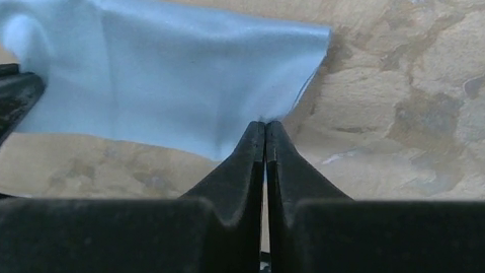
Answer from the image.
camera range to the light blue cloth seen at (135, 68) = 0.162 m.
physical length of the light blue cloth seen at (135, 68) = 0.117 m.
